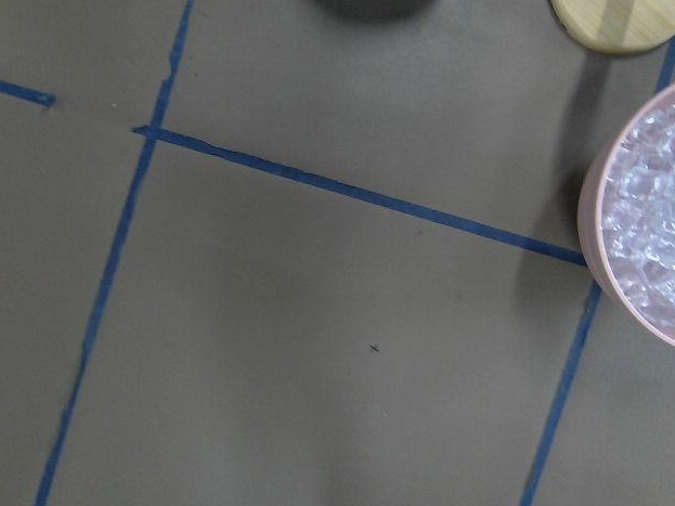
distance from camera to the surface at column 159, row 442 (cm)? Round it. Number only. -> 43
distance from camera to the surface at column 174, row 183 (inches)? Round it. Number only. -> 17
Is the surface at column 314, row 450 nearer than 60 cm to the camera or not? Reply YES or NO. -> YES
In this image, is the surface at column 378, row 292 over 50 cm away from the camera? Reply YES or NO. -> NO
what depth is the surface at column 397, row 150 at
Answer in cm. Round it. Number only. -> 43
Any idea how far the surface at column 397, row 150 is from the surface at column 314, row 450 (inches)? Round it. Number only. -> 11
